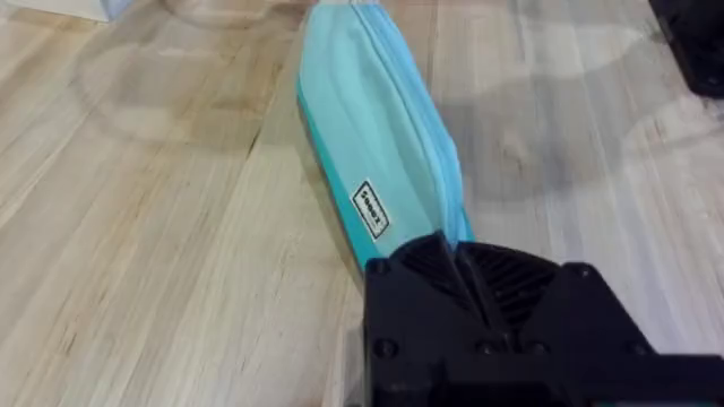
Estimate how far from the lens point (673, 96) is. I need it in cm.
That's 38.5 centimetres.
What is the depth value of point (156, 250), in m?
The camera is 0.270 metres from point (156, 250).
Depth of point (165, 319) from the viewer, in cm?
It's roughly 24.6 centimetres from the lens.
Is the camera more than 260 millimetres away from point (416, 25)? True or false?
true
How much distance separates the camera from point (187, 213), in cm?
That's 28.8 centimetres.
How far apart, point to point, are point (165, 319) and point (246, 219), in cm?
Around 8.0 centimetres.
